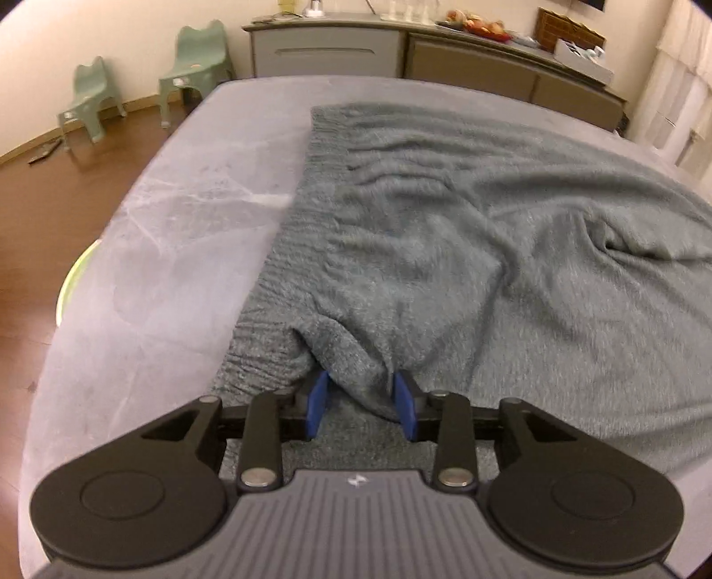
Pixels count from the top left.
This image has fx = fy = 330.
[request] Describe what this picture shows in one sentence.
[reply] A black gripper with blue-tipped fingers is at a rumpled grey cloth spread over a pale table, with small green chairs and a sideboard in the background.
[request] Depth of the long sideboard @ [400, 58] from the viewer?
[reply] Approximately 1074 millimeters.
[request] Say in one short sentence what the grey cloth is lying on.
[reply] The grey cloth is lying on a pale table.
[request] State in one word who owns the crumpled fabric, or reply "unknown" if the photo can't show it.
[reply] Unknown
